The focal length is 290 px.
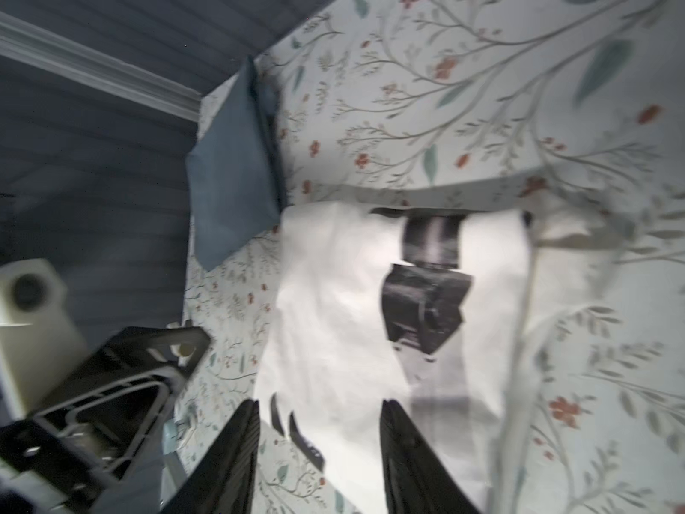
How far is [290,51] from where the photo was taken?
352mm

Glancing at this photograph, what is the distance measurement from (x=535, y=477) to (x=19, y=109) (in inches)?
31.04

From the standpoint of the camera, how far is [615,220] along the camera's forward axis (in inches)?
6.01

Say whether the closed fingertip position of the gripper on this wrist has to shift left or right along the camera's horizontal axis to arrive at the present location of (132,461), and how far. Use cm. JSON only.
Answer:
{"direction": "left", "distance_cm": 11.8}

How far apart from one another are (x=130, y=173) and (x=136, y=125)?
95mm

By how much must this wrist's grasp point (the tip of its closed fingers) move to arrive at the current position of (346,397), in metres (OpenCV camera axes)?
(0.010, 0.056, 0.136)

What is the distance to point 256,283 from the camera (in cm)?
39.3

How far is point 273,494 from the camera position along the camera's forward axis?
0.347 m

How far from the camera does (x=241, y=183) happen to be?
0.371 m

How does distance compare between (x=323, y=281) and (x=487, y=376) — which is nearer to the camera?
(x=487, y=376)

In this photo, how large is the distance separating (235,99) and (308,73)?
0.389ft

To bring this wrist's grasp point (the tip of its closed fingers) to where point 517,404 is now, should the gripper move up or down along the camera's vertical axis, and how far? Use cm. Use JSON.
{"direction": "down", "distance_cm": 3.3}

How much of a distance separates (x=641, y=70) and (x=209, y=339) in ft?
0.897

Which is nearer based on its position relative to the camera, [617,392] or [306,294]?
[617,392]

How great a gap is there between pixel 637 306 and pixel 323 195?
0.240 meters

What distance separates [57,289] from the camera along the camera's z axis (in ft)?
0.575

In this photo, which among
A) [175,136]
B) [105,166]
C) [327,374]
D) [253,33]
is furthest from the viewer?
[175,136]

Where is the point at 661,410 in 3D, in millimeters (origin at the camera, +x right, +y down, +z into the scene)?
(141, 64, 142)

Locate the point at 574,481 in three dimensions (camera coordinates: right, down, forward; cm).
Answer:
(11.9, 10.9, 16.1)

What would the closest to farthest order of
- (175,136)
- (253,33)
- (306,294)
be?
(306,294), (253,33), (175,136)

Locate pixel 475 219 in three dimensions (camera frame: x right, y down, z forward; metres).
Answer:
(0.076, -0.020, 0.172)

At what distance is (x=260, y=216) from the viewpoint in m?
0.349

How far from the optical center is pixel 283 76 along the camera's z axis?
0.362m

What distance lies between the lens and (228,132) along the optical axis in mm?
405

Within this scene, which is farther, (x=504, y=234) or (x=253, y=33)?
(x=253, y=33)

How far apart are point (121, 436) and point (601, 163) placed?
0.305 meters

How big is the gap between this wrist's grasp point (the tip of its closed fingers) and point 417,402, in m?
0.118
